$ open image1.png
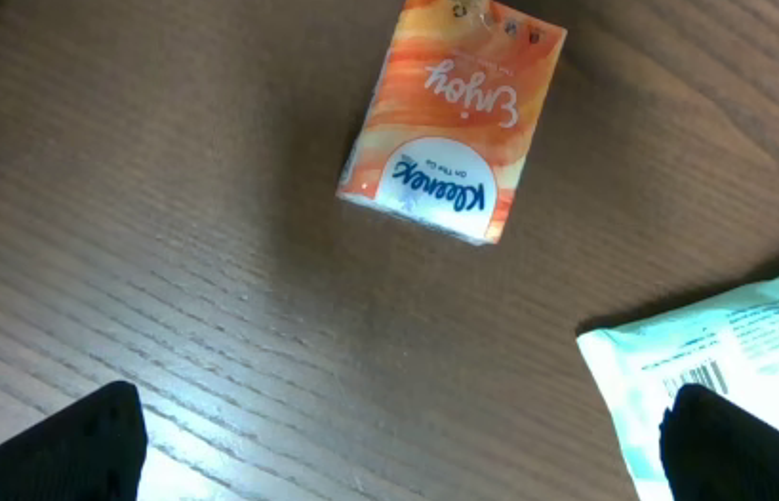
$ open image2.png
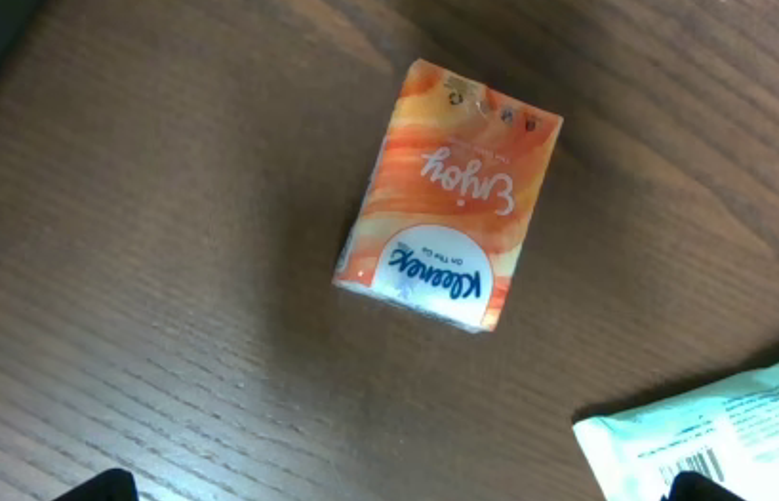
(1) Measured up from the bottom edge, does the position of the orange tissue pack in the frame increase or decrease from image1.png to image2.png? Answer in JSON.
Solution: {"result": "decrease"}
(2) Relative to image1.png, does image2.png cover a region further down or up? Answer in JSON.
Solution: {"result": "up"}
